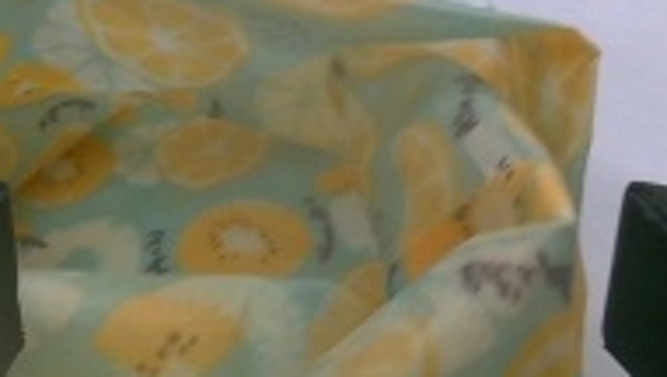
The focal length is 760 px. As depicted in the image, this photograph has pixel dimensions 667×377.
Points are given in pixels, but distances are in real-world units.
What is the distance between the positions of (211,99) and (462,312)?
0.11m

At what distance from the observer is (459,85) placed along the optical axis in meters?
0.17

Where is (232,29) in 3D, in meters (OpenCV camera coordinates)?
(-0.027, -0.042, 0.198)

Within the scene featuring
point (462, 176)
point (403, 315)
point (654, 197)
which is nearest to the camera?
point (654, 197)

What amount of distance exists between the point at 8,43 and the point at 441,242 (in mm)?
134

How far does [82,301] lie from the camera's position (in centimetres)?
15.5

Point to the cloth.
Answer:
(204, 158)

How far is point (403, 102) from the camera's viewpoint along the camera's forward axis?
0.18 m

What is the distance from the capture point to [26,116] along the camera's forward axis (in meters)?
0.21

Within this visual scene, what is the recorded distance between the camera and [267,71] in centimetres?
20.0

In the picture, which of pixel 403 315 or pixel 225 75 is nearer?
pixel 403 315

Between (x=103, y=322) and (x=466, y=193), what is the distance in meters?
0.08

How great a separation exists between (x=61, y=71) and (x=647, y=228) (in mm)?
165

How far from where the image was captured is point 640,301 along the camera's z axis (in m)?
0.10

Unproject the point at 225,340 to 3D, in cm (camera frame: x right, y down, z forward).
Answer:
(-2.3, 3.2, 15.8)

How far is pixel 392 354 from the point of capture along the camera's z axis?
113mm

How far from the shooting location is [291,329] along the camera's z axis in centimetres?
16.1

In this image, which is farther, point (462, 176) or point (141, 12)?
point (141, 12)
